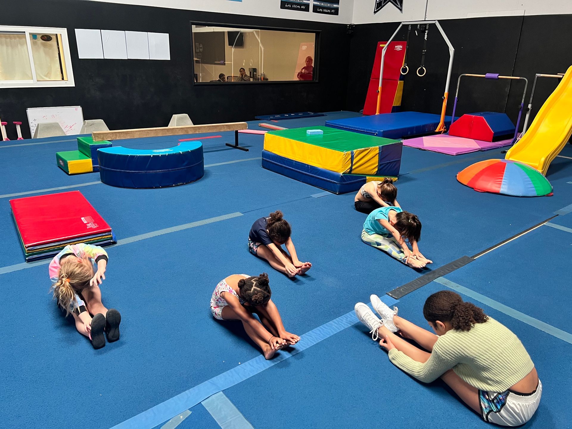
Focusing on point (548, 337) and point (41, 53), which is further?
point (41, 53)

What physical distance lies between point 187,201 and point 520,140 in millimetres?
6254

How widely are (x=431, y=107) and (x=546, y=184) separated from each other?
281 inches

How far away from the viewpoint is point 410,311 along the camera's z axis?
335 cm

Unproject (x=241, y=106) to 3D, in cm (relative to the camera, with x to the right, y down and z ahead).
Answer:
(-135, -328, 1232)

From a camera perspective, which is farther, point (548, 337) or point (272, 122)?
point (272, 122)

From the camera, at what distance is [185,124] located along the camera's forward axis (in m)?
11.1

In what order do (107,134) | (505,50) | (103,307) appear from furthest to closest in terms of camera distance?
(505,50), (107,134), (103,307)

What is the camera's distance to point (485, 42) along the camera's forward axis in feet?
37.0

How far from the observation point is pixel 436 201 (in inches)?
237

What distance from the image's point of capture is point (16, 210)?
14.9 feet

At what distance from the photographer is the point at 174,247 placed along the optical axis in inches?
170

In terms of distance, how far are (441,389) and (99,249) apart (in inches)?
104

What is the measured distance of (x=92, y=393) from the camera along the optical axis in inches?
96.0

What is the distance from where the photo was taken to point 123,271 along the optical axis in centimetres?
381

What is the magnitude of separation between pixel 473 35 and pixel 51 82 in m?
11.1

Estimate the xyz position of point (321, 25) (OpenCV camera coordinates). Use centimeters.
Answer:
(121, -636, 1359)

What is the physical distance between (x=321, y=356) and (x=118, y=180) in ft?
15.1

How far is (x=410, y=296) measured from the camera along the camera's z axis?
3561 millimetres

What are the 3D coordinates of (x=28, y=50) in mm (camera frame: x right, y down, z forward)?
(-5539, -3521, 8703)

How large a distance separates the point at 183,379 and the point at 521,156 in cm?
735

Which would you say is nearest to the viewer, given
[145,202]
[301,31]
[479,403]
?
[479,403]

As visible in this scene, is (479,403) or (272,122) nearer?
(479,403)
